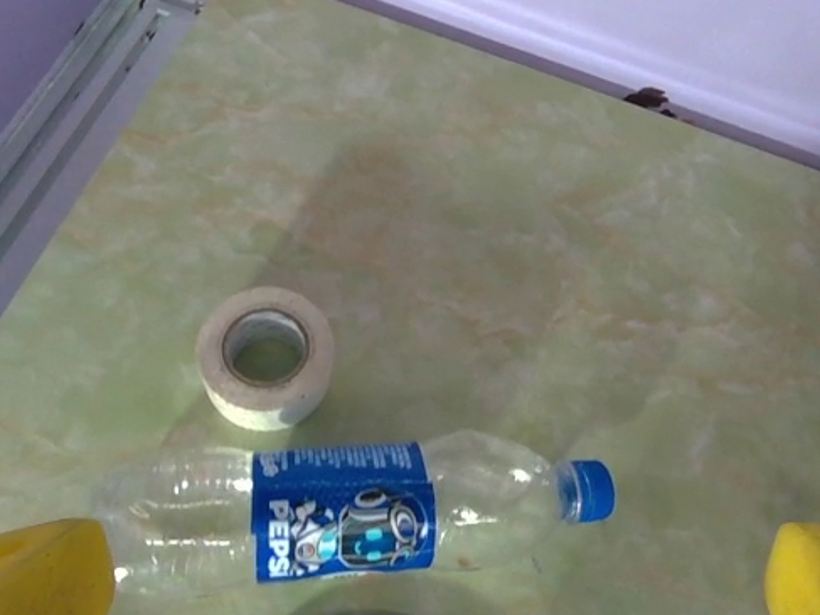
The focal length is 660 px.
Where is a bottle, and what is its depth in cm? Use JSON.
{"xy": [199, 521], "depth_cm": 31.8}
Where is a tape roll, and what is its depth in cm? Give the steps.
Position in the image: (263, 314)
Opposite edges: (255, 288), (278, 428)
Span in the image = sqrt((278 - 255)**2 + (428 - 288)**2) = 142 px
True span ~ 7.2 cm
Distance = focal length * true span / span in the image = 660 * 7.2 / 142 = 33.5 cm
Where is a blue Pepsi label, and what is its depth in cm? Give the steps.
Position in the image: (334, 509)
Opposite edges: (252, 518), (435, 504)
Span in the image = sqrt((435 - 252)**2 + (518 - 504)**2) = 184 px
True span ~ 7.8 cm
Distance = focal length * true span / span in the image = 660 * 7.8 / 184 = 28.0 cm
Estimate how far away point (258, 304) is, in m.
0.337
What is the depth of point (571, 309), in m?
0.414
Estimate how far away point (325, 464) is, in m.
0.293
